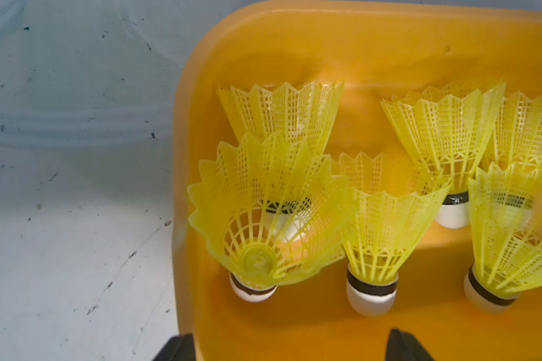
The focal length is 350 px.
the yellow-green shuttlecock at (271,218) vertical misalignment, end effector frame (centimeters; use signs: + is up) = -2.0
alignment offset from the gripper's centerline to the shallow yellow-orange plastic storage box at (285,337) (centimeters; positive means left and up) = (0.2, -8.6)
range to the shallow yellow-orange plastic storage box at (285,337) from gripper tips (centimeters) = 10.6
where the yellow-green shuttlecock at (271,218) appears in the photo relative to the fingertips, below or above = above
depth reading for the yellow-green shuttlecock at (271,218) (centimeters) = 17.0
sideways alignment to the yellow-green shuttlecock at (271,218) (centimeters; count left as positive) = 0.9
